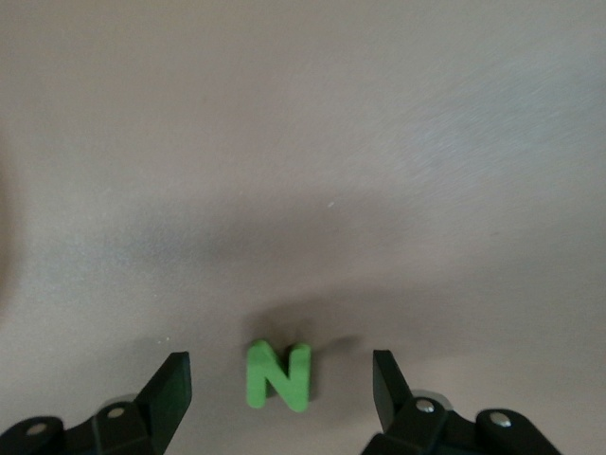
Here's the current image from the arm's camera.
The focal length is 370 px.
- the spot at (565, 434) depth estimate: 16.8 centimeters
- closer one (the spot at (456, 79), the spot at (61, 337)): the spot at (456, 79)
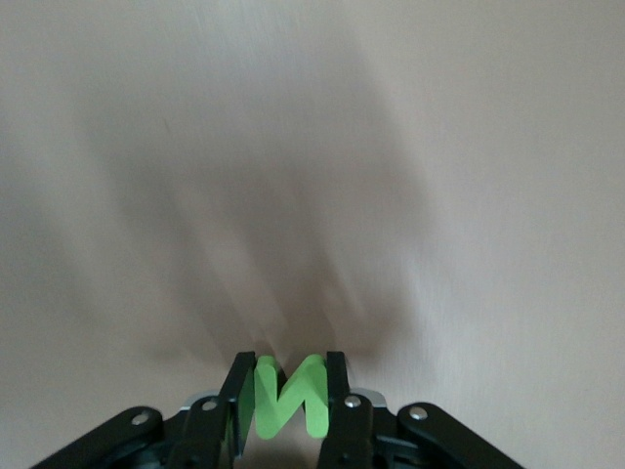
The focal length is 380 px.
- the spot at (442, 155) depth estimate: 15.5 centimeters
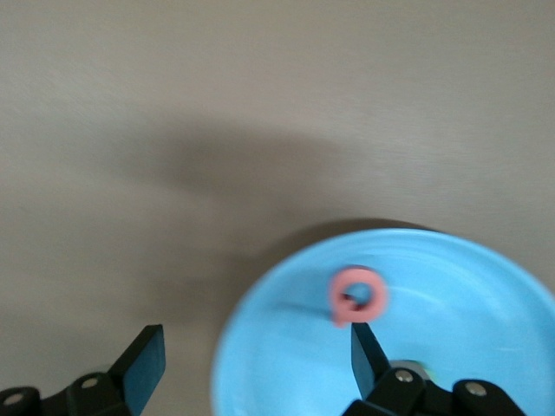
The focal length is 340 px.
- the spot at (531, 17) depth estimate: 17.3 centimeters
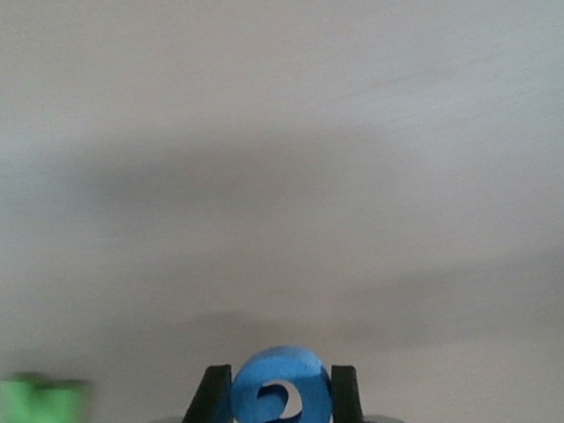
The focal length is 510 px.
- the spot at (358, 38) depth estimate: 20.2 centimeters
